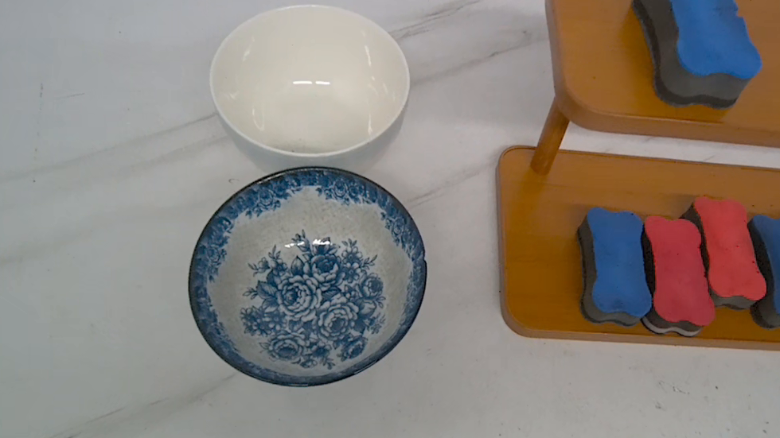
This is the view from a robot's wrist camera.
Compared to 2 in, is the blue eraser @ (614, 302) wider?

no

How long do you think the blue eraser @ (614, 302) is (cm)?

Probably 6.9 cm.

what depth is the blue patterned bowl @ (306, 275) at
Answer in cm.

Roughly 32.1 cm.

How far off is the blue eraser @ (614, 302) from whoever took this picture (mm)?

Somewhere near 316 mm.

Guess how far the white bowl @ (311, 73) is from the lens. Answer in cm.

36.9 cm from the camera.

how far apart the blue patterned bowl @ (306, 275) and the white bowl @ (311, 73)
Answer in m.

About 0.138 m.

